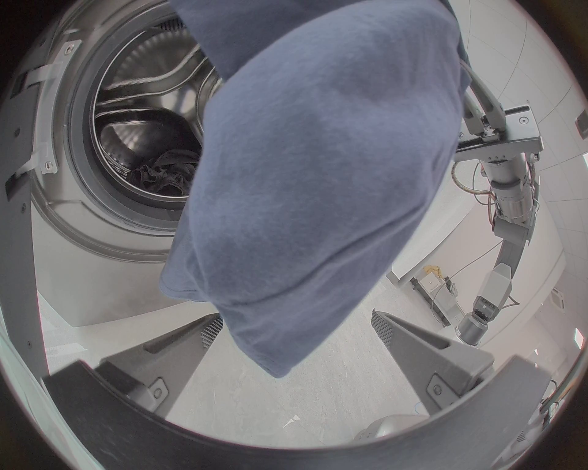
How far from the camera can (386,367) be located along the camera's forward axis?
1.988 feet

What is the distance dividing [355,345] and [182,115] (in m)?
1.07

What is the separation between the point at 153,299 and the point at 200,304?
6.25 inches

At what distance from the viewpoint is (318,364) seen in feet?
1.57

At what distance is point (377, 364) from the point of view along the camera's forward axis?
59.7 cm

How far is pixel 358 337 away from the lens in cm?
69.0

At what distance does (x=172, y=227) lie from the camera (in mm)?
210

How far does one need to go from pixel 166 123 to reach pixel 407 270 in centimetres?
212.0

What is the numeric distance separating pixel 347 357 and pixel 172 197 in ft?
2.69

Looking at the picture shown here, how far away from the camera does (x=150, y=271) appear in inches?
8.84

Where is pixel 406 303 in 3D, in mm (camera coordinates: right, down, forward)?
(1246, 769, 1447)

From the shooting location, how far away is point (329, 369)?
0.48m

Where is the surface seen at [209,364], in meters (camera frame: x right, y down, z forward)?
(-0.222, 0.343, 0.310)

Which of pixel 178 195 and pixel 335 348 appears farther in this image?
pixel 335 348

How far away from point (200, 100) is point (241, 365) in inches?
28.03

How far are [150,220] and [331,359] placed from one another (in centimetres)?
71.2

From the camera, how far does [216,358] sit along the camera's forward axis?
0.33 meters

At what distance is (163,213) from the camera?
0.683 feet

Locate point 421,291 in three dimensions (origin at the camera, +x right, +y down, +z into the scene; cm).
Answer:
(199.3, 90.3, 198.5)
